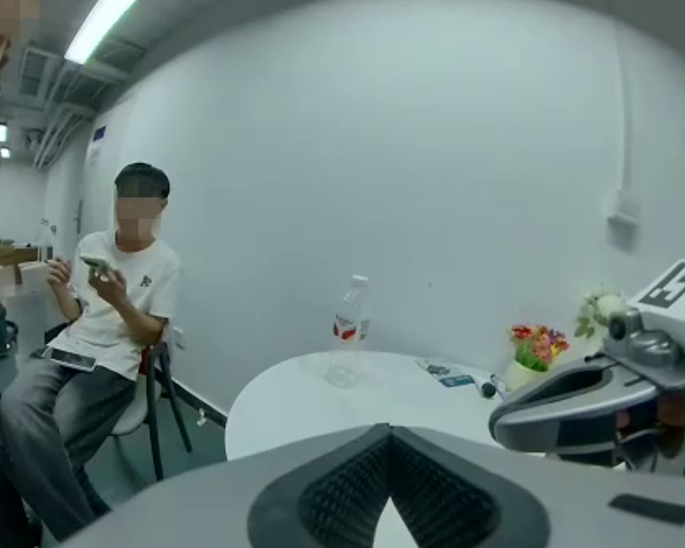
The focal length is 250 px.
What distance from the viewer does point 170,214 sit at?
1.295 meters

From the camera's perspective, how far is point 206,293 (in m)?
1.152

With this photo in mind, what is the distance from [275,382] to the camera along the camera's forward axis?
0.470 metres

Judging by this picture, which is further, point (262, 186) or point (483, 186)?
point (262, 186)

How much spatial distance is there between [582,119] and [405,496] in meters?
0.998

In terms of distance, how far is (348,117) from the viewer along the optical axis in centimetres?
82.1

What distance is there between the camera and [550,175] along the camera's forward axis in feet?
1.811

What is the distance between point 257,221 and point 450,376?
0.889 metres

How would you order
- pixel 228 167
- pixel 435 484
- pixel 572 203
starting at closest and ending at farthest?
pixel 435 484 → pixel 572 203 → pixel 228 167

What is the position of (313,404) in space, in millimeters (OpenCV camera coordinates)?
(-58, 234, 417)

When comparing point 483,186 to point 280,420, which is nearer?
point 280,420

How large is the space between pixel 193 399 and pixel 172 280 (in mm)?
818

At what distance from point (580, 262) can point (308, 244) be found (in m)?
0.873

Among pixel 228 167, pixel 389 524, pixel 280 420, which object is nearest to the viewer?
pixel 389 524

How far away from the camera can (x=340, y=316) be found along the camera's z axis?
474 mm

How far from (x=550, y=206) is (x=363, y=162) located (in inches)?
23.51

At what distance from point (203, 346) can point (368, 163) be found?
1.147m

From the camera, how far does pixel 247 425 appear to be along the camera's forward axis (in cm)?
33.8

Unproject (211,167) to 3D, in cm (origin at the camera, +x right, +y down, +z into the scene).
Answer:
(-63.5, -51.8, 113.2)

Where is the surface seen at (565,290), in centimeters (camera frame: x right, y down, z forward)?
(63.0, 3.2, 53.6)

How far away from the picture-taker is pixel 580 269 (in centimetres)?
51.7

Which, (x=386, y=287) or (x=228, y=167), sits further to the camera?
(x=228, y=167)

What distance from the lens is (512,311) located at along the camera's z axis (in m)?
0.604
